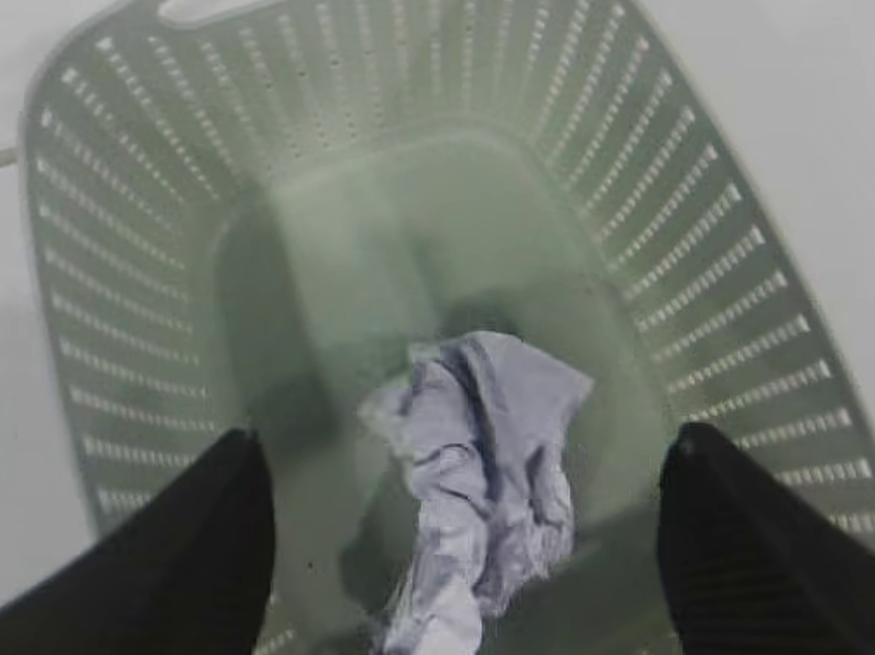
**Question:** Which direction, right or left, gets the crumpled waste paper at (477,496) over to the pale green basket at (89,149)?
**Answer:** Left

**Question:** Which way, up or down in the image, would the pale green basket at (89,149) have to slide to end up at the crumpled waste paper at (477,496)?
**Answer:** Down

